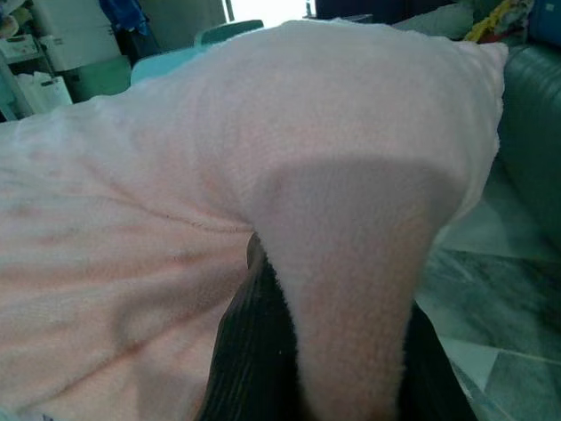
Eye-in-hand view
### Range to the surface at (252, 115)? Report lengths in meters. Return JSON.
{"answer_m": 0.074}

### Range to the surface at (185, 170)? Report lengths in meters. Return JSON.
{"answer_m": 0.102}

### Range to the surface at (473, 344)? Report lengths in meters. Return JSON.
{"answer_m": 0.802}

